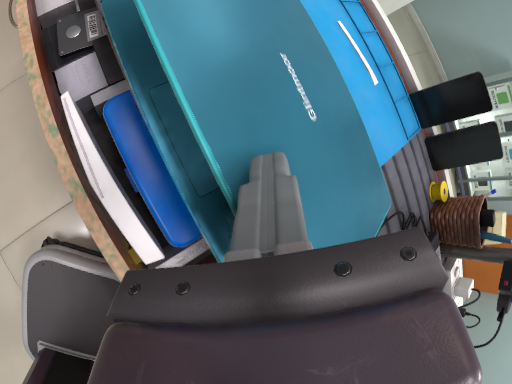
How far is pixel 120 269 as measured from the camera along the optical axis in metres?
0.23

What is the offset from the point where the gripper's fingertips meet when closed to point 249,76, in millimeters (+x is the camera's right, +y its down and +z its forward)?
(-15, -73, 19)

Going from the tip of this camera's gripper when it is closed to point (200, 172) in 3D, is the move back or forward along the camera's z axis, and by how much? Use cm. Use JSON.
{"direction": "forward", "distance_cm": 6.2}

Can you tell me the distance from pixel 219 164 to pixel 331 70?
203mm

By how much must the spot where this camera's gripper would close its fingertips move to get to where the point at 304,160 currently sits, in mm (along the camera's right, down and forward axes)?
(28, -14, 43)

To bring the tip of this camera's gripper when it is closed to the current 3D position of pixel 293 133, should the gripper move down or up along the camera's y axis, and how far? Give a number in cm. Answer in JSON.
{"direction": "up", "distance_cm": 3.5}

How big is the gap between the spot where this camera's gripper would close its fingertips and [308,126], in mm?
79

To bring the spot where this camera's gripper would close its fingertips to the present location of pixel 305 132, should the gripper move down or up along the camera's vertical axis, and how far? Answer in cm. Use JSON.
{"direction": "up", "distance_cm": 3.8}

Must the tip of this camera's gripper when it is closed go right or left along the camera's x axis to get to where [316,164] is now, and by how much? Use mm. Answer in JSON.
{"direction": "right", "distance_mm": 40}

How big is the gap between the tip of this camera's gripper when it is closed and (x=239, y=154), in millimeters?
24

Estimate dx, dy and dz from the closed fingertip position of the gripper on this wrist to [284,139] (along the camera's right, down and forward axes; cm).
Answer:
(1.1, -2.8, 3.1)

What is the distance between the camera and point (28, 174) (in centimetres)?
69.3

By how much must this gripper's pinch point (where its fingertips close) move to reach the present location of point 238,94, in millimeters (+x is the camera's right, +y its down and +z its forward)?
(-22, -55, 9)

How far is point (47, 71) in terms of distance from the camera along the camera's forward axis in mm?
228

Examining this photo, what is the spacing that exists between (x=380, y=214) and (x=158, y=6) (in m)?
0.30

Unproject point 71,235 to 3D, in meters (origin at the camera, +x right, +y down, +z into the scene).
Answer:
(-0.692, 0.163, 0.769)

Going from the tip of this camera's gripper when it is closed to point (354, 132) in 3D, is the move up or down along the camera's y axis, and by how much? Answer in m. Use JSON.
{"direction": "up", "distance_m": 0.056}

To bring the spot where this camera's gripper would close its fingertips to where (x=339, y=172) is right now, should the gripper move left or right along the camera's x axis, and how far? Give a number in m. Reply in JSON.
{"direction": "right", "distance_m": 0.068}

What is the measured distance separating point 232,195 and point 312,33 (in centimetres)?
23.2

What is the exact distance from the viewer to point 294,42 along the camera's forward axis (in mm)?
223
